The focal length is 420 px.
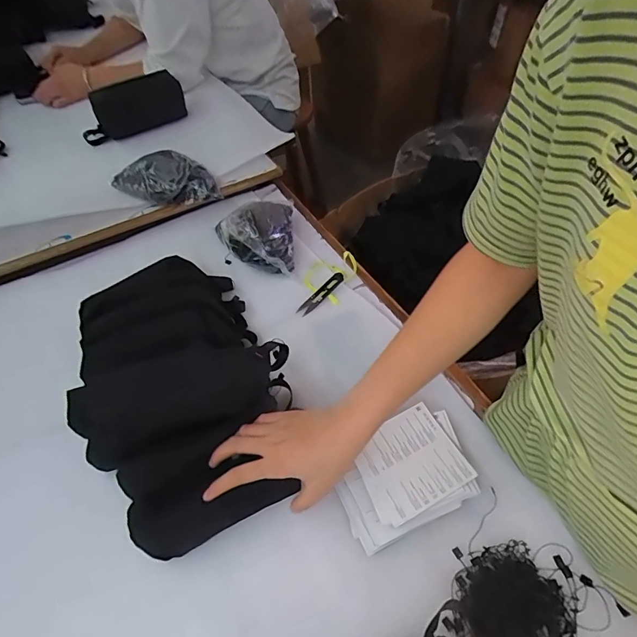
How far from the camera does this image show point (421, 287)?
3.452 ft

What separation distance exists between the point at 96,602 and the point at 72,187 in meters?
0.831

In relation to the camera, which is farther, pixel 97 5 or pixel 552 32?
pixel 97 5

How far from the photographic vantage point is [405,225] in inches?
45.41

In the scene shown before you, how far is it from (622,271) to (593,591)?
0.349 meters

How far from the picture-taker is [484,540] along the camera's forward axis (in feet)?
1.430

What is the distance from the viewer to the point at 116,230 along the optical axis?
2.466 feet

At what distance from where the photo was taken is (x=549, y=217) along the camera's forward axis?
0.921 ft

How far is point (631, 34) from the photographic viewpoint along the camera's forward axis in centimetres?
18.9

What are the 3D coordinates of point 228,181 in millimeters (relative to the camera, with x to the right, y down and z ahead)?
(-171, -261, 816)

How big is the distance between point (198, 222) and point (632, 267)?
73.5 cm

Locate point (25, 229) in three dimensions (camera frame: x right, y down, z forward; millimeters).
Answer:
(-473, -143, 698)

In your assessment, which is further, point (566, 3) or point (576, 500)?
point (576, 500)

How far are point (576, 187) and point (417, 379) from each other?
0.714 feet

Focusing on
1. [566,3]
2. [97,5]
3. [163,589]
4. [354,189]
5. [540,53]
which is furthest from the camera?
[354,189]

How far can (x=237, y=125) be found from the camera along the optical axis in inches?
44.16

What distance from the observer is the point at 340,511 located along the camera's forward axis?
0.468 m

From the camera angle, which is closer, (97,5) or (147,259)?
(147,259)

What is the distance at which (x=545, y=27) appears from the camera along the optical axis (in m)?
0.233

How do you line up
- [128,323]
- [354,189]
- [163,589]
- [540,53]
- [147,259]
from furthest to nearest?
[354,189]
[147,259]
[128,323]
[163,589]
[540,53]

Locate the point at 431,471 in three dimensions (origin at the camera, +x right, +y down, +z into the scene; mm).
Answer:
(122, 165, 451)

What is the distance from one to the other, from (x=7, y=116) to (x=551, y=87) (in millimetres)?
1210

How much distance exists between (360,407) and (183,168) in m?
0.575
